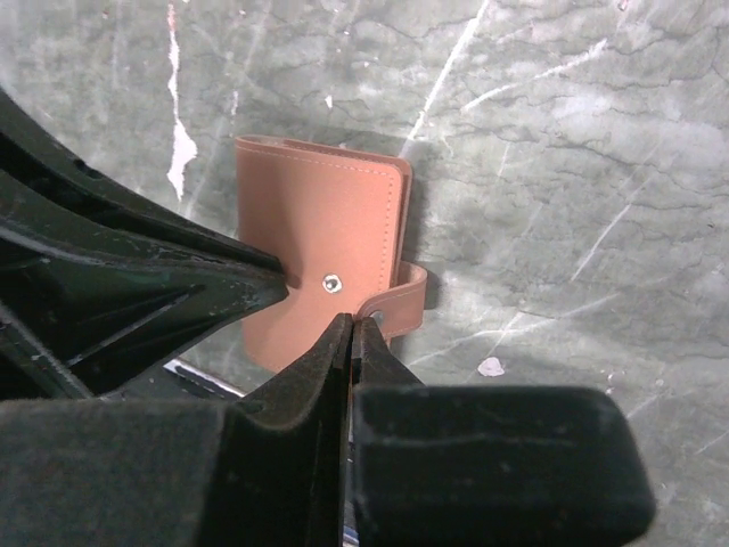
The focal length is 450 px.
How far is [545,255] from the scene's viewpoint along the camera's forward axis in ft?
0.52

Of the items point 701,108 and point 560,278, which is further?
point 560,278

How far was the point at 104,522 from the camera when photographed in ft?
0.09

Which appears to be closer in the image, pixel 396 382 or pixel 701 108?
pixel 396 382

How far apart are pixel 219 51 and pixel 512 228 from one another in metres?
0.14

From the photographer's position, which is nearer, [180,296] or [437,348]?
[180,296]

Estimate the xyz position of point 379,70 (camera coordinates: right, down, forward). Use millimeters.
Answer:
(3, -74, 164)

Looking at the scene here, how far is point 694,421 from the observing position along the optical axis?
0.15m

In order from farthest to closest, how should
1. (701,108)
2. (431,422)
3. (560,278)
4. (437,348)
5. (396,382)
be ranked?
(437,348) → (560,278) → (701,108) → (396,382) → (431,422)

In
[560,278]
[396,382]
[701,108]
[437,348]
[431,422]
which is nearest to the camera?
[431,422]

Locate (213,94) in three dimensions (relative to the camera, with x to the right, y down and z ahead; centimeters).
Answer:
(-7.2, -7.9, 20.0)

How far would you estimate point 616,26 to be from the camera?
0.426 feet

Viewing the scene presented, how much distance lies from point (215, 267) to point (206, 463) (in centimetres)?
13.6

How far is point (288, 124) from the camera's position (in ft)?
0.62

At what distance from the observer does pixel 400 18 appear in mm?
155

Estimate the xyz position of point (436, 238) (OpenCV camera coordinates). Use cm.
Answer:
(2.5, -1.2, 17.5)

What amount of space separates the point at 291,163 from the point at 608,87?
110 millimetres

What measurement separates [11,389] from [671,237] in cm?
21.7

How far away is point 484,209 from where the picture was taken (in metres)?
0.16

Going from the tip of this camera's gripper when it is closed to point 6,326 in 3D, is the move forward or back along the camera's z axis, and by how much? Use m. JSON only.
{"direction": "back", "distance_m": 0.024}

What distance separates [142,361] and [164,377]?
136mm

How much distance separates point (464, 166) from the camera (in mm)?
162

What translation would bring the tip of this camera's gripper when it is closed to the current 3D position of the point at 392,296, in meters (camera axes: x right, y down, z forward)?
(0.010, -0.008, 0.005)

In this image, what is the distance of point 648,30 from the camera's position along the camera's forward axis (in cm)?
12.7

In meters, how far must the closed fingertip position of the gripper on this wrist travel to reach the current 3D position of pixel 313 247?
0.04

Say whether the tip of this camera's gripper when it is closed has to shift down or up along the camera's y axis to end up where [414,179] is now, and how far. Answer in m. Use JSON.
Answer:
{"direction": "up", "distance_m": 0.052}
